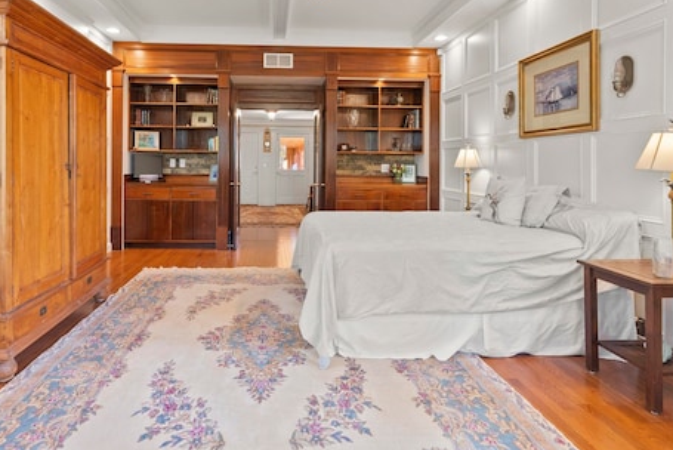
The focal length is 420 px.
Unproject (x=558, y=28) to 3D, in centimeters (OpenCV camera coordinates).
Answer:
(175, -158, 351)

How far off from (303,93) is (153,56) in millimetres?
2289

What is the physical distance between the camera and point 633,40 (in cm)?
284

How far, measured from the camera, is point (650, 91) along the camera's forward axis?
2761 millimetres

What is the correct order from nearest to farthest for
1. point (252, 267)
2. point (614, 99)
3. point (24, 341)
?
point (24, 341) → point (614, 99) → point (252, 267)

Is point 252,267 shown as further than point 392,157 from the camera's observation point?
No

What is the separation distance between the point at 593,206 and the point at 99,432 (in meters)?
3.22

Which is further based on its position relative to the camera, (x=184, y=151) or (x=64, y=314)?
(x=184, y=151)

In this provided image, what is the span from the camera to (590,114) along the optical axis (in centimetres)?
320

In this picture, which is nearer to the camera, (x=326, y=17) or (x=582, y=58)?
(x=582, y=58)

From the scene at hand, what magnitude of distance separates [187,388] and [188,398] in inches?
3.8

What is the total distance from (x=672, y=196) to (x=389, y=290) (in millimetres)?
1486

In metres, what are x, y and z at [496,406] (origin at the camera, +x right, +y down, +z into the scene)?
(0.71, 0.82, 2.13)

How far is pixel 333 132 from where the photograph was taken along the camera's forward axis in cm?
582

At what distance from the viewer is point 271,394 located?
208 cm

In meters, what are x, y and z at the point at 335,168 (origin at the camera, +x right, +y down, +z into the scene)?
(-0.05, -0.80, 5.83)

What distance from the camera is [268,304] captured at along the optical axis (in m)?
3.38

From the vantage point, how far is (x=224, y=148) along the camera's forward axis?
5.50 meters

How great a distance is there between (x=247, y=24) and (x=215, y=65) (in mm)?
717

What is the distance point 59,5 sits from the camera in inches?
148

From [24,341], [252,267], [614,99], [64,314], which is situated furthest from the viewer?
[252,267]

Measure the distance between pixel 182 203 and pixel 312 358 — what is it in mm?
3773

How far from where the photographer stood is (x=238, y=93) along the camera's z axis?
6.22m
